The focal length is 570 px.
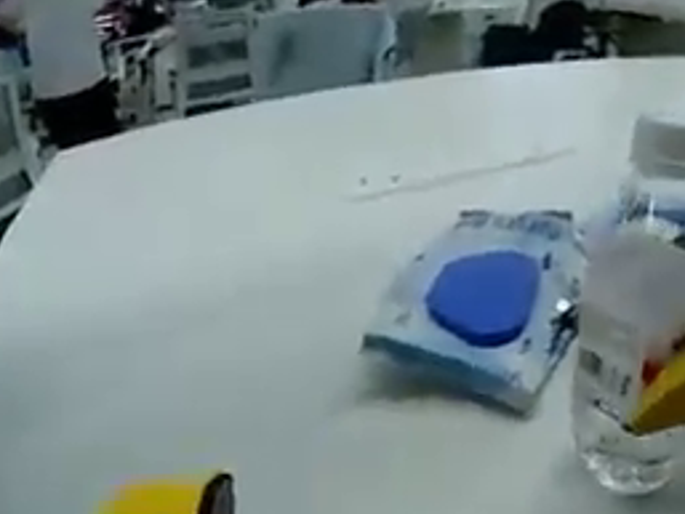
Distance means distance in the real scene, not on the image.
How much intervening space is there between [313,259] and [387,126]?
1.362 feet

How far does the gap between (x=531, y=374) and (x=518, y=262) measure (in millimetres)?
126

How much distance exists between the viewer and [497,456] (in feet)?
0.884

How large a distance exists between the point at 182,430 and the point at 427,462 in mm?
149

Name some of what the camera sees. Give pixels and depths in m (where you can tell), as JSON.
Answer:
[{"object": "clear water bottle", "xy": [641, 318]}, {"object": "blue packet", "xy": [478, 299], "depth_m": 0.378}, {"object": "table", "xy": [233, 275], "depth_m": 0.487}]

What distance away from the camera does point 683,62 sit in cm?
124.0

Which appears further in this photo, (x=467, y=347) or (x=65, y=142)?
(x=65, y=142)

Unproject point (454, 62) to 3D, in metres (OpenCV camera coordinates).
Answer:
(0.602, -1.115, 3.063)

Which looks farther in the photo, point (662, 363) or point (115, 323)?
point (115, 323)

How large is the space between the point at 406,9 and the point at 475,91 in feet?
4.452

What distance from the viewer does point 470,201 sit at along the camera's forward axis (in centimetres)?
55.7

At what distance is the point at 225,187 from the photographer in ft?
2.250

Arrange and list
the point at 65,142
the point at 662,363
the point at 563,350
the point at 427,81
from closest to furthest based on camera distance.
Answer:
1. the point at 662,363
2. the point at 563,350
3. the point at 427,81
4. the point at 65,142

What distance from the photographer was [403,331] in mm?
358

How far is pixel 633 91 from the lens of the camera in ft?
3.076

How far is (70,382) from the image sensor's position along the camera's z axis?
1.244 feet

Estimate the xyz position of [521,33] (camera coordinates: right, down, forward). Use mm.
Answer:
(888, -1189, 2705)

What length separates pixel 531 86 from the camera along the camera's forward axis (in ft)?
3.298
